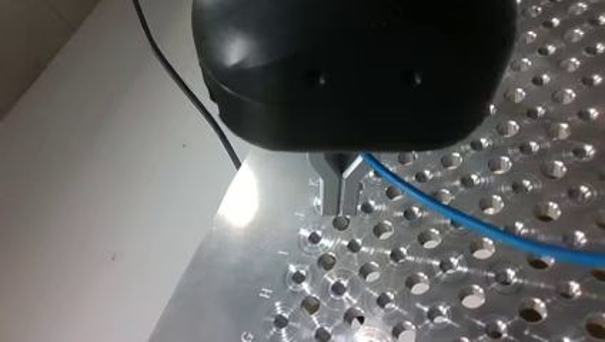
(1) Distance of the surface at (562, 221) from the lens?
Solution: 164mm.
(2) Report the depth value at the surface at (568, 227).
Solution: 162mm.
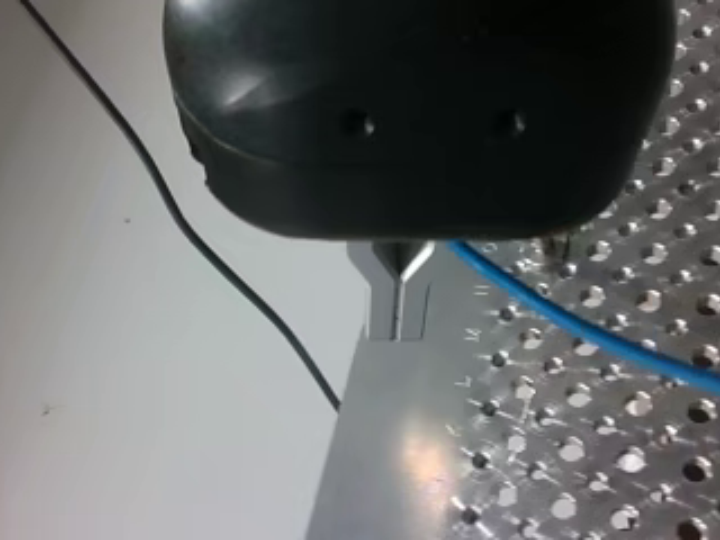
(3) Distance of the surface at (559, 403) from the lens?
Solution: 253mm.
(4) Report the depth value at the surface at (631, 392).
Solution: 246mm.
